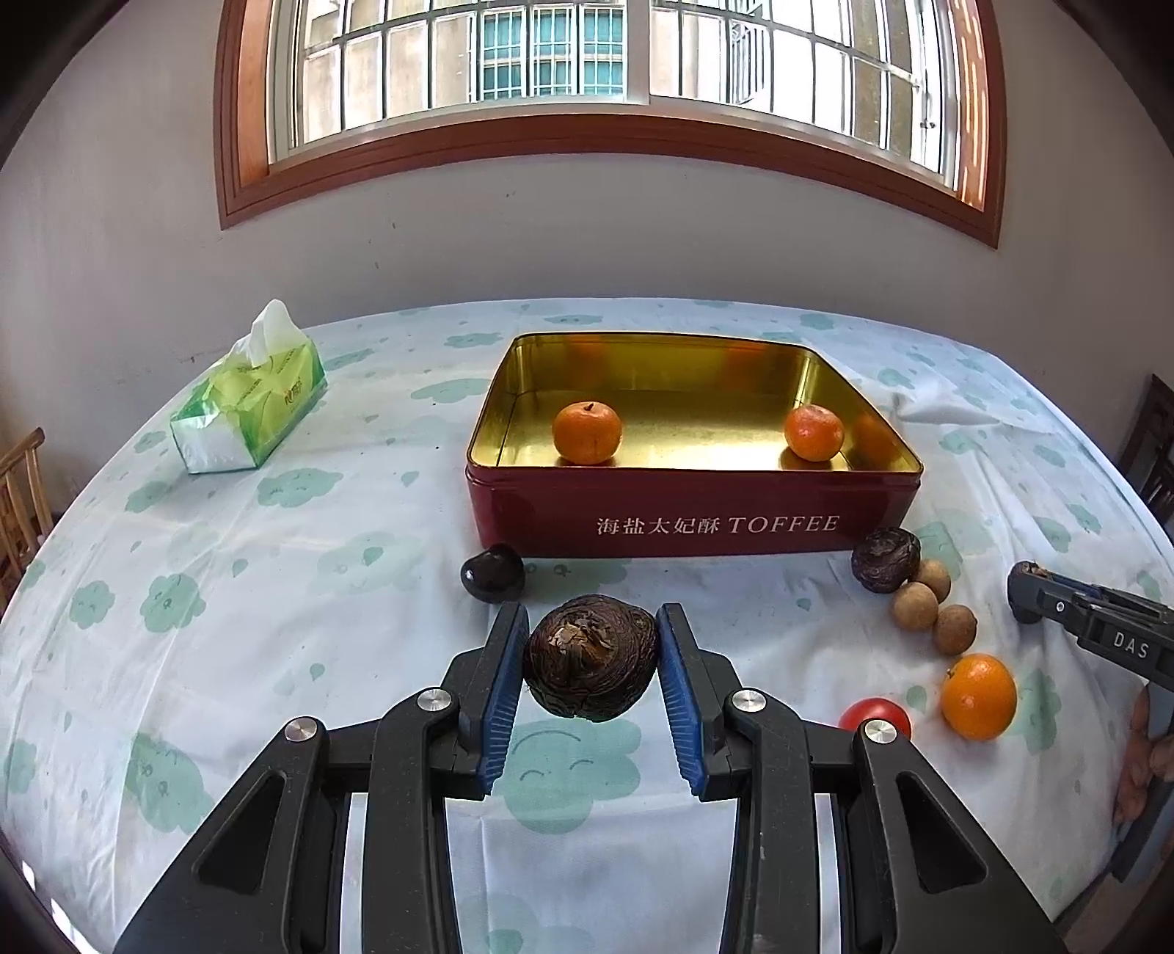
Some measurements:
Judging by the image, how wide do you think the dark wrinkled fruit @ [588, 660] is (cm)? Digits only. 3
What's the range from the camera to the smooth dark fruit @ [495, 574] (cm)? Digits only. 18
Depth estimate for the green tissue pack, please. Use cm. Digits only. 26
